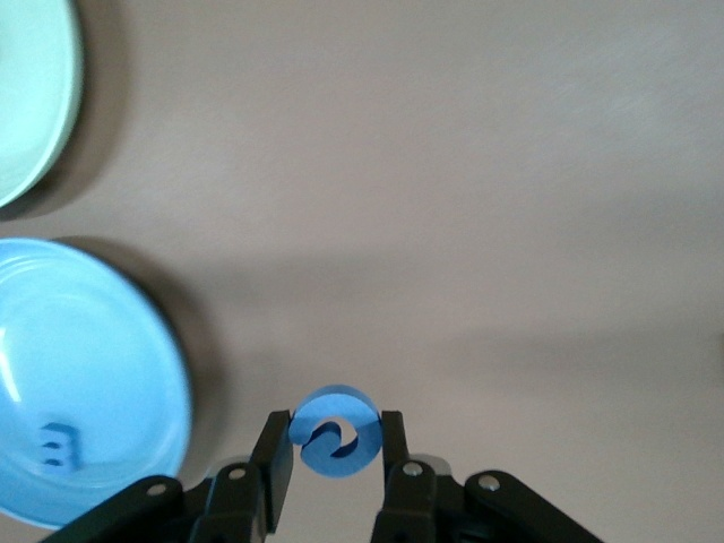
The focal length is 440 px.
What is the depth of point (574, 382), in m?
0.257
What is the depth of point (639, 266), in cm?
24.2
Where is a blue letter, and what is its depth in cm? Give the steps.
Position in the image: (334, 430)
Opposite edges: (315, 393), (360, 470)
Size in pixels = sqrt((360 - 315)**2 + (470 - 393)**2) = 89 px
Physical size ~ 3.2 cm
Depth = focal length * physical size / size in pixels = 440 * 3.2 / 89 = 15.8 cm
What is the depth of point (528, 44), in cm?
23.1
